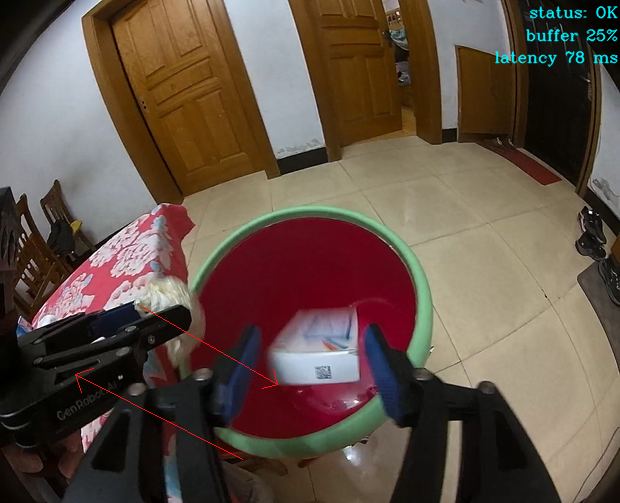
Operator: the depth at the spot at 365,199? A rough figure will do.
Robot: About 118 centimeters.
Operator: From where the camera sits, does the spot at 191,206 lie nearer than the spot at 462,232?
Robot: No.
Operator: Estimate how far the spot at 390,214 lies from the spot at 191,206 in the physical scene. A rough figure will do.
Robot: About 145 centimeters.
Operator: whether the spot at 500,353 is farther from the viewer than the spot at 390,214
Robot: No.
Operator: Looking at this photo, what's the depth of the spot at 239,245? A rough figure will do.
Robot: About 27 centimeters.
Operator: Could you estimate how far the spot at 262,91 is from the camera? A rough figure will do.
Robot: About 114 centimeters.
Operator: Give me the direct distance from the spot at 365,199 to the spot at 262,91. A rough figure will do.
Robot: About 93 centimeters.
